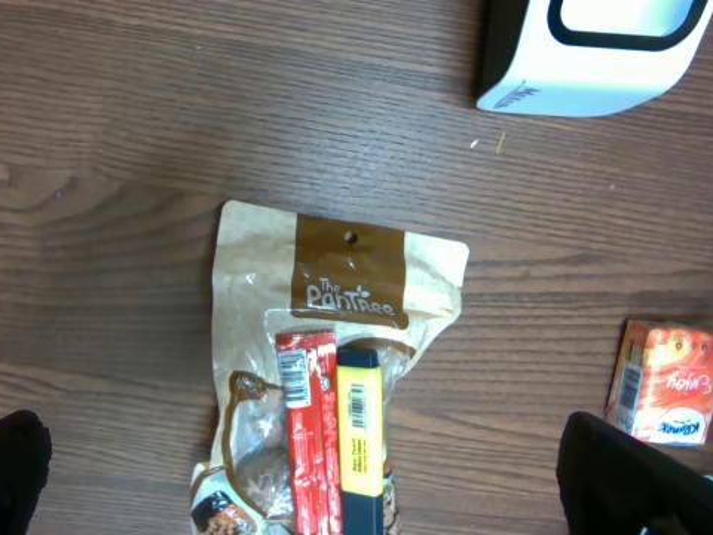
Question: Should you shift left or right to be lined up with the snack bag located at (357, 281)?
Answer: right

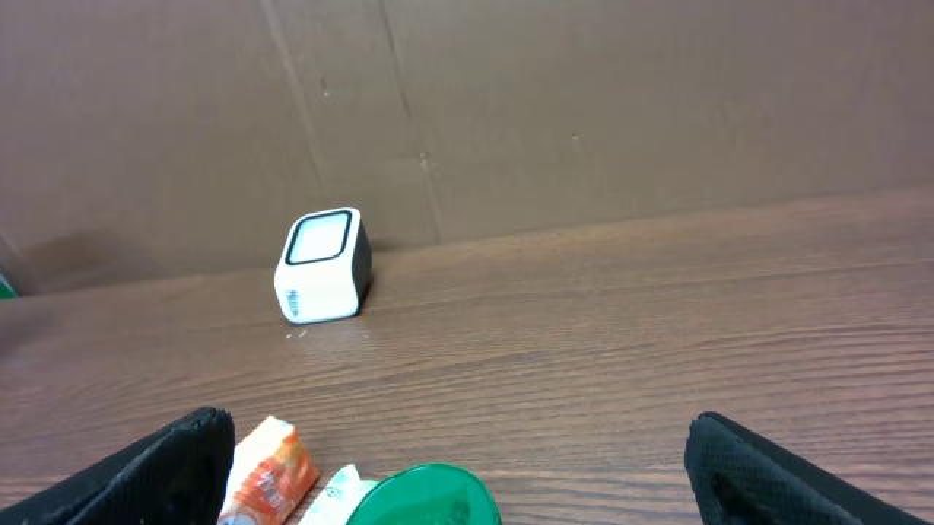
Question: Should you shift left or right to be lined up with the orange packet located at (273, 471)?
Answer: left

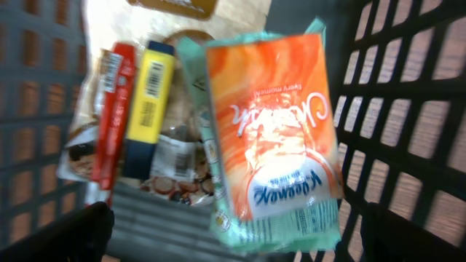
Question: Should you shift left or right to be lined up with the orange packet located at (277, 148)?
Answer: right

